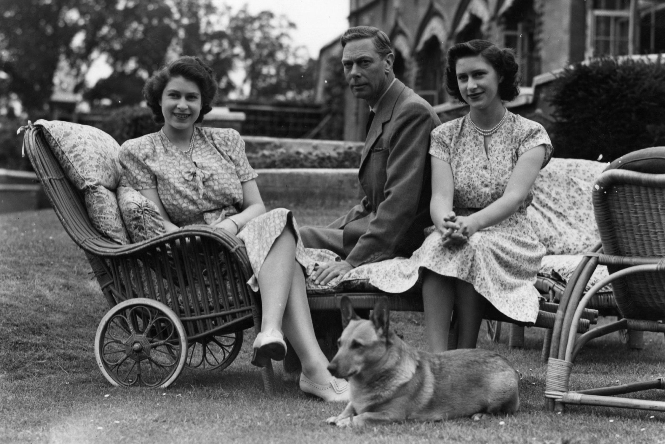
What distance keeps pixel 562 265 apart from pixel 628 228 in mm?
1327

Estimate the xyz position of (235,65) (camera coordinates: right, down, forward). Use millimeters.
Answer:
(-4703, -7574, 39531)

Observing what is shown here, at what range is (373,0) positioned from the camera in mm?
22359

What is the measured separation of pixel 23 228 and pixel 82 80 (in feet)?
101

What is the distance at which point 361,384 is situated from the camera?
10.5ft

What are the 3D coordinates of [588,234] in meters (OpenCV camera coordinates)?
(1.68, 0.08, 5.37)

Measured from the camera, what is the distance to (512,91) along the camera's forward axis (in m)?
4.10

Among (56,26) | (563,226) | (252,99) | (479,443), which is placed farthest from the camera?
(56,26)

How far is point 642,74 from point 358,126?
46.4 feet

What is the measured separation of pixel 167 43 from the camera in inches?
1479

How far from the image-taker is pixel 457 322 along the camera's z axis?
3.96 m

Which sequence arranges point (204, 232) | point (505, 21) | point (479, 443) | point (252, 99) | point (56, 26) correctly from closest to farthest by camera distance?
point (479, 443) < point (204, 232) < point (505, 21) < point (252, 99) < point (56, 26)

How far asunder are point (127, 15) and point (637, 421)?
36.7 m

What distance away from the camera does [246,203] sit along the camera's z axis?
4.41 metres

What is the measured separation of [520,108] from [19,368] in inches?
327

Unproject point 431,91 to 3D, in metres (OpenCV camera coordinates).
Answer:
(2.33, -3.06, 19.12)

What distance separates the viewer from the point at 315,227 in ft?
14.8

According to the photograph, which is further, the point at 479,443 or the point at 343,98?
the point at 343,98

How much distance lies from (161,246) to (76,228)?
0.49m

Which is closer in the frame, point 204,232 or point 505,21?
point 204,232

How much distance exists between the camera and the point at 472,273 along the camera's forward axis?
366 centimetres

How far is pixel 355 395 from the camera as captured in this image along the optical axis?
3.21 m
